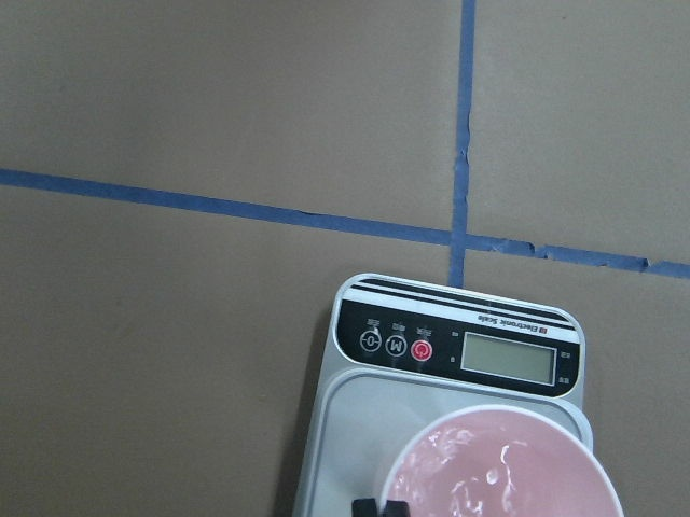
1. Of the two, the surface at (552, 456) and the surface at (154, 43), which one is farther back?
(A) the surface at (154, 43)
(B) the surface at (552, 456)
(A)
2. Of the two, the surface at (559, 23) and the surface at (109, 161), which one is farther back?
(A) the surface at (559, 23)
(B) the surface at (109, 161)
(A)
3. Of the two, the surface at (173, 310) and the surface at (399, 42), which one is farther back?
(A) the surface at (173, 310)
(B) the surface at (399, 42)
(B)
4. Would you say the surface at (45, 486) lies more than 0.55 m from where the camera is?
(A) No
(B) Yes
(A)
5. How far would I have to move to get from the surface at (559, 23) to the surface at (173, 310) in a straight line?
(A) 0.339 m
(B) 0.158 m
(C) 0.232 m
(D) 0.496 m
(A)
